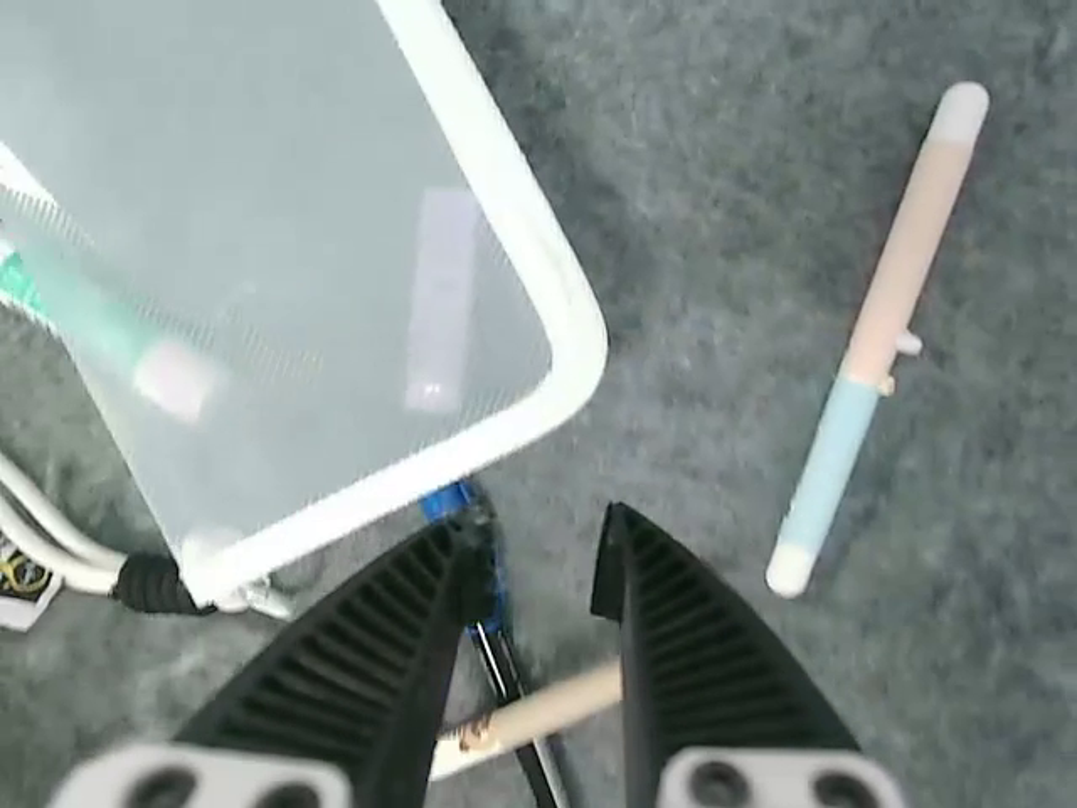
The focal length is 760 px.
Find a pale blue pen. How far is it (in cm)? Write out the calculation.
Position in the image: (880, 337)
Edges: (791, 596), (980, 86)
Size in the image = sqrt((980 - 791)**2 + (596 - 86)**2) = 544 px
True size ~ 14.4 cm
Distance = focal length * true size / size in the image = 760 * 14.4 / 544 = 20.1 cm
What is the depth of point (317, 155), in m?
0.223
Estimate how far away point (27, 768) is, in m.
0.258
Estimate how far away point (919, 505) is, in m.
0.214
